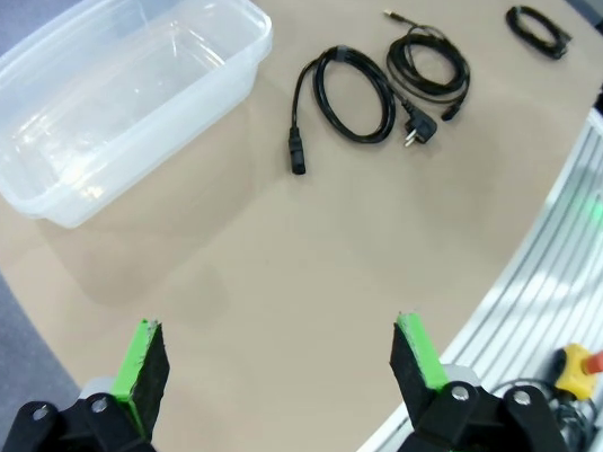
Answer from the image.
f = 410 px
Is the surface at (222, 53) in front of the surface at (121, 299), as seen from the camera? True or false?
False.
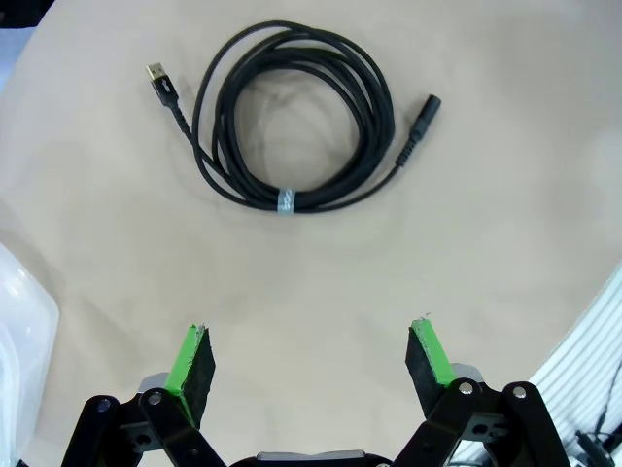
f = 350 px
Is the surface at (458, 383) in front of the surface at (469, 22), as seen from the camera? True or false?
True.
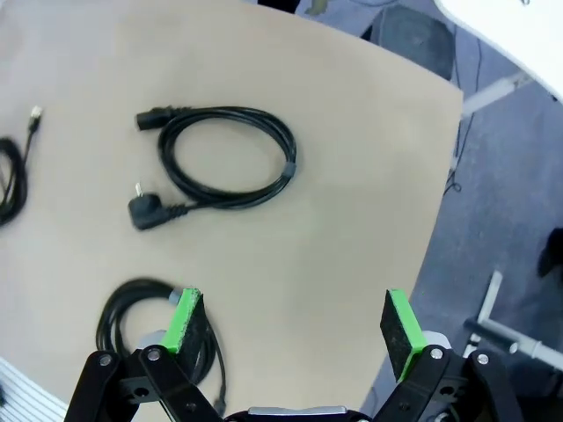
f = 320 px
Is the surface at (549, 141) in front of the surface at (304, 404), as seen from the camera? True or false?
False.
